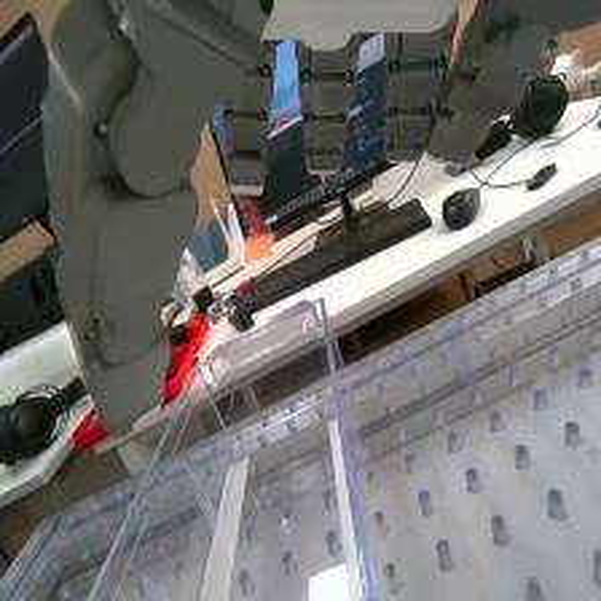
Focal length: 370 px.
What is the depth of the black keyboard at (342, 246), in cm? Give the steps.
Real span ≈ 44.0 cm
Edges: (240, 296), (421, 208)
Span in pixels = √((421 - 240)² + (296 - 208)²) = 201 px
Distance = focal length × real span / span in pixels = 370 × 44.0 / 201 = 81.0 cm
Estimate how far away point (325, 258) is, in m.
0.801
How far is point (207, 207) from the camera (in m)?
2.647
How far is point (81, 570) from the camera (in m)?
0.281
